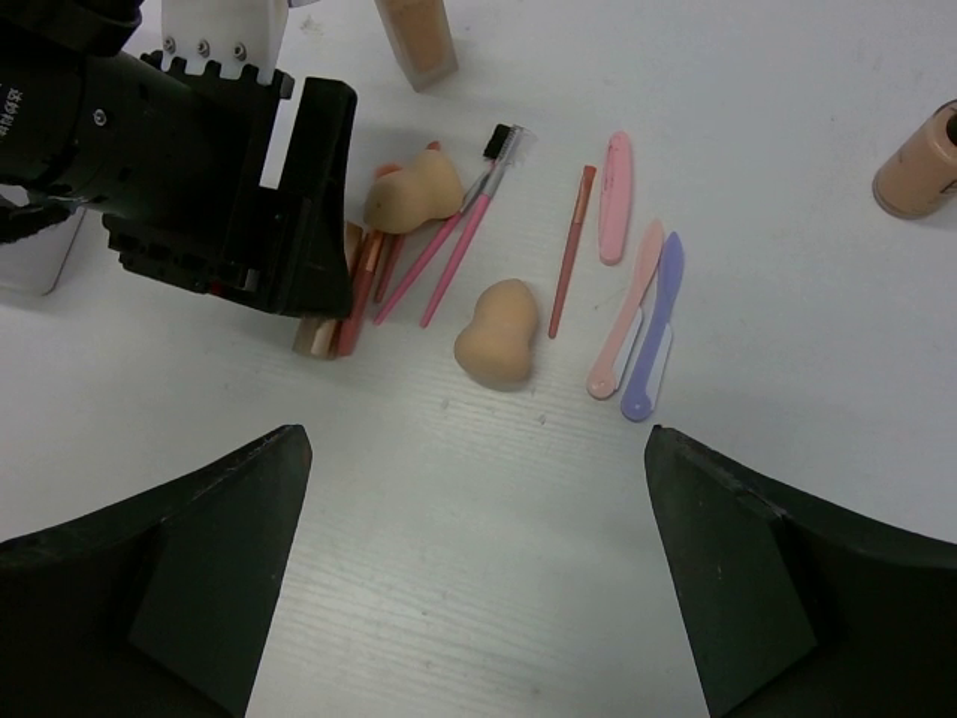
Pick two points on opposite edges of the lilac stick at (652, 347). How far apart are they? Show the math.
True size ≈ 10.2 cm
Opposite edges: (633, 421), (681, 242)
Size in the image = sqrt((681 - 633)^2 + (421 - 242)^2) = 185 px
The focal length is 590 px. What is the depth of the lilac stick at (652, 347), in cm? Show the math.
Distance from the camera = focal length * true size / size in the image = 590 * 10.2 / 185 = 32.5 cm
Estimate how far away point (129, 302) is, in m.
0.359
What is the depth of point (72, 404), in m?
0.349
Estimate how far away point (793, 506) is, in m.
0.089
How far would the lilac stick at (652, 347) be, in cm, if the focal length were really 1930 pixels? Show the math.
Distance from the camera = focal length * true size / size in the image = 1930 * 10.2 / 185 = 106.4 cm
